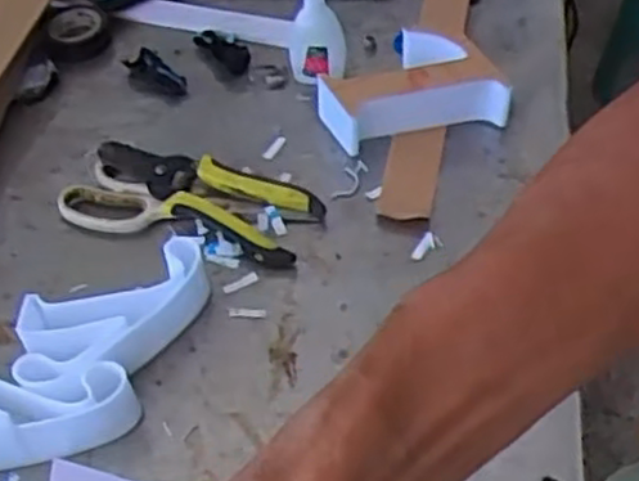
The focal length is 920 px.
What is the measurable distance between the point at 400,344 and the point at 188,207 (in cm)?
37.9

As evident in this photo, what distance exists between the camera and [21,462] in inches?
21.18

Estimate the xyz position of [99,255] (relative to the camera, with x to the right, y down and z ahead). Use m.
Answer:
(-0.158, 0.011, 0.652)

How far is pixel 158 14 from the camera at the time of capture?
0.812 m

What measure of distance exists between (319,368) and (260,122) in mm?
236

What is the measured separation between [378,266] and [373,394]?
352mm

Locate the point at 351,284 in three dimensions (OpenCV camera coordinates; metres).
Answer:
(0.021, 0.030, 0.615)

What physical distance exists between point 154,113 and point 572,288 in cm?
49.9

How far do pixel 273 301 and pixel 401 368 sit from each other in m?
0.330

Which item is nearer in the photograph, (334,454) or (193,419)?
(334,454)

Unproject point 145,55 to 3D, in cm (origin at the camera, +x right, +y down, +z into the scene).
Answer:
(-14.7, -15.6, 77.1)

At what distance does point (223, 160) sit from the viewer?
2.266 ft

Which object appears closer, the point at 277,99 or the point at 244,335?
the point at 244,335

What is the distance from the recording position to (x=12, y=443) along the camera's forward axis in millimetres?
524

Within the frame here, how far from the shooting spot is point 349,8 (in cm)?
81.5

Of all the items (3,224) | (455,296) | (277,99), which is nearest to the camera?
(455,296)

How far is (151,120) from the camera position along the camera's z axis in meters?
0.737

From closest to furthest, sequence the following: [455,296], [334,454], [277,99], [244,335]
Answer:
1. [334,454]
2. [455,296]
3. [244,335]
4. [277,99]

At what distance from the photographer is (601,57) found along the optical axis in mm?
1899

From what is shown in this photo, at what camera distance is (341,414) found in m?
0.267

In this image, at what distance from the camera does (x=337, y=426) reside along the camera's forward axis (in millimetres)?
265

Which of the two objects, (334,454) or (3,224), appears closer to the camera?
(334,454)

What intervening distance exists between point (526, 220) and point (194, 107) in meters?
0.470
